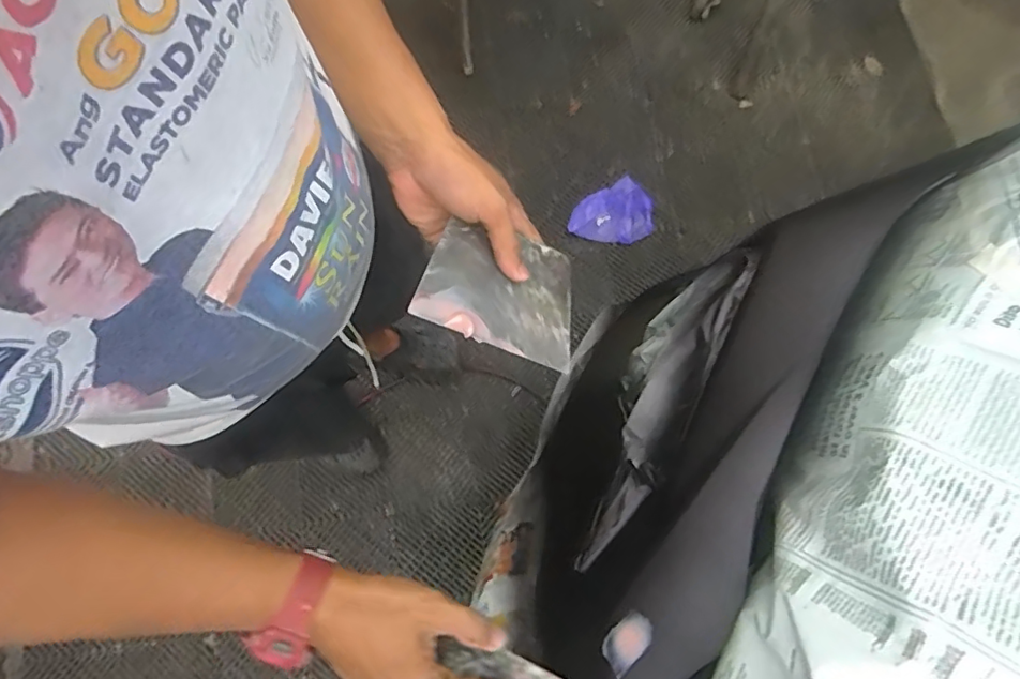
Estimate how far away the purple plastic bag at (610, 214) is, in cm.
152.8
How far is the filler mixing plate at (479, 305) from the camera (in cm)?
47.3
